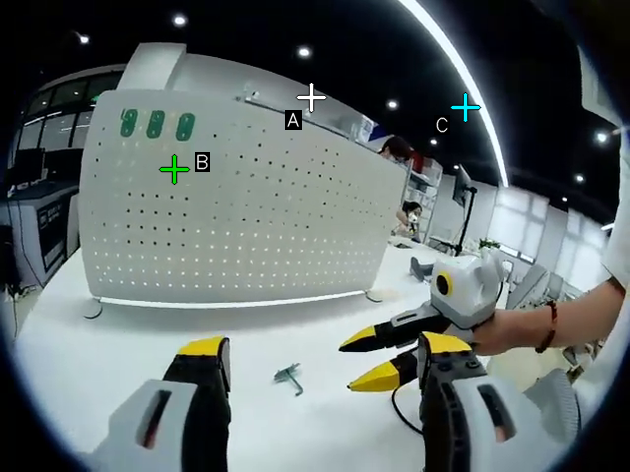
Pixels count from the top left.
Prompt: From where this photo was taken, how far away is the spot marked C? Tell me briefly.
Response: Approximately 2.147 m.

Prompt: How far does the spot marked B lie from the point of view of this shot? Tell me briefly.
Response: 0.244 m, roughly.

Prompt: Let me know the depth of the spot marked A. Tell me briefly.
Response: Roughly 2.616 m from the viewpoint.

